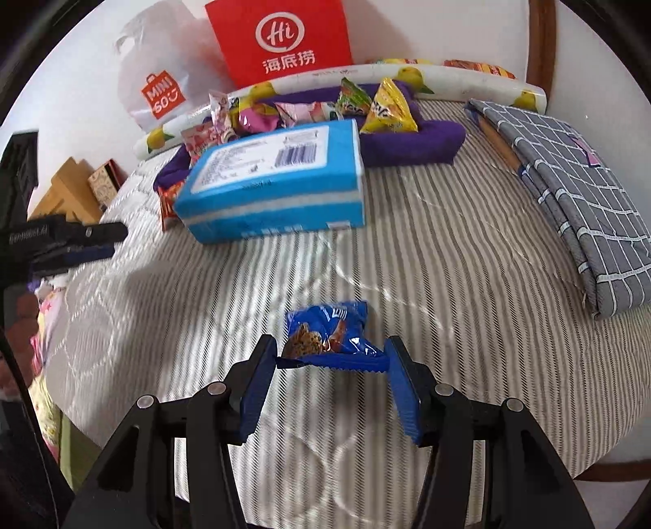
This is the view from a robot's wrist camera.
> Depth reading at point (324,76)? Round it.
31 cm.
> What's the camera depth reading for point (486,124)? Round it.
25 cm.
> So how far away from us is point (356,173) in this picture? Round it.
15 cm.
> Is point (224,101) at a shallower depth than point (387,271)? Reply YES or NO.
NO.
